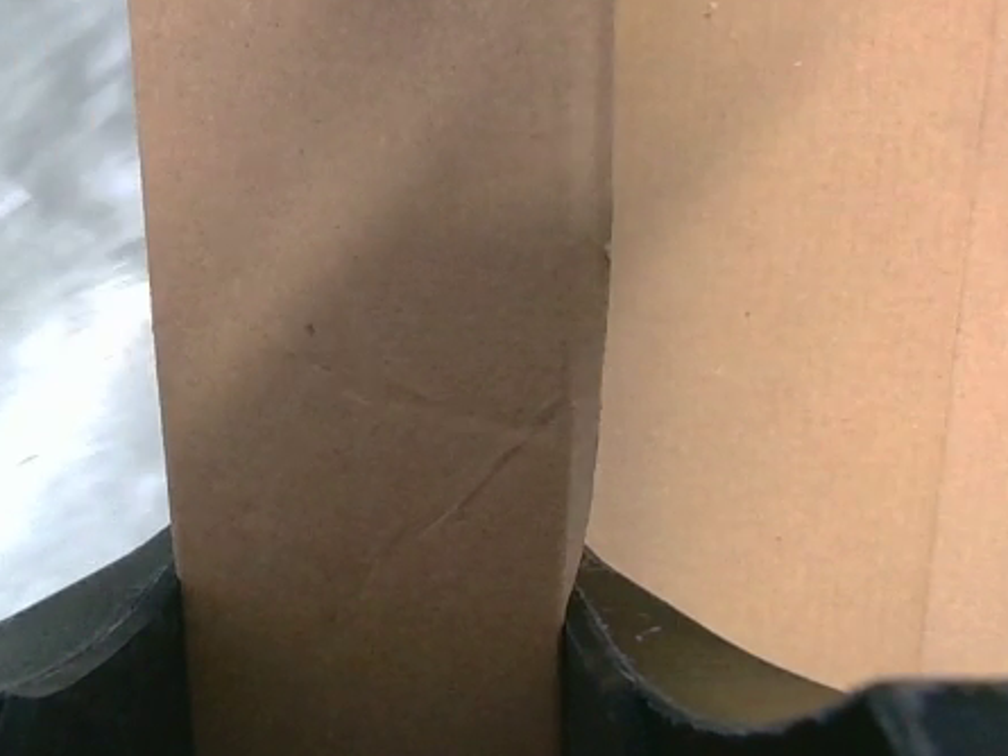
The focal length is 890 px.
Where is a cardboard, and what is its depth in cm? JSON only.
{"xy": [372, 39], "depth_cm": 8.1}
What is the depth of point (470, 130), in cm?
8.1
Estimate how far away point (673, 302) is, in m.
0.189
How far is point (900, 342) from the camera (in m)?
0.194
